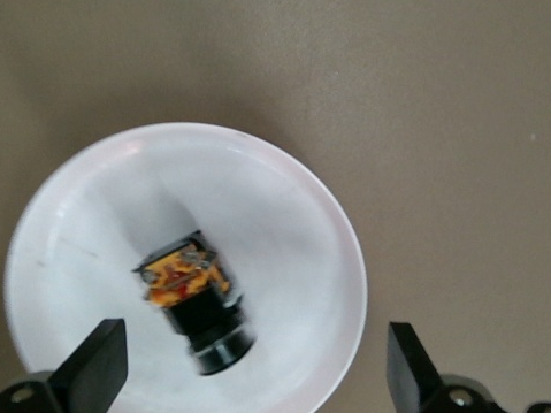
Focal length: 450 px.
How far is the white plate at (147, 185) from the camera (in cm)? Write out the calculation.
Real span ≈ 18.4 cm
Edge pixels: (5, 284), (366, 284)
Span in the image = 366 - 5 = 361 px
Distance = focal length · real span / span in the image = 450 · 18.4 / 361 = 22.9 cm
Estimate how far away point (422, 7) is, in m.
0.229
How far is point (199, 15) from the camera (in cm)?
22.4
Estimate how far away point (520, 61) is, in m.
0.235
